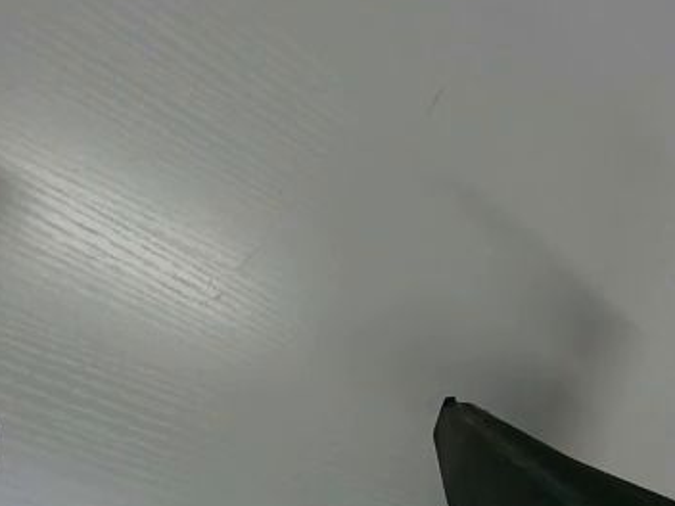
| the surface at (672,115) depth estimate | 47 centimetres |
| the surface at (465,79) distance to camera | 36 centimetres |
| the surface at (572,301) depth (from camera) | 45 centimetres |
| which farther the surface at (488,121) or the surface at (311,140) | The surface at (488,121) |
| front-most of the surface at (662,361), the surface at (94,367) | The surface at (94,367) |
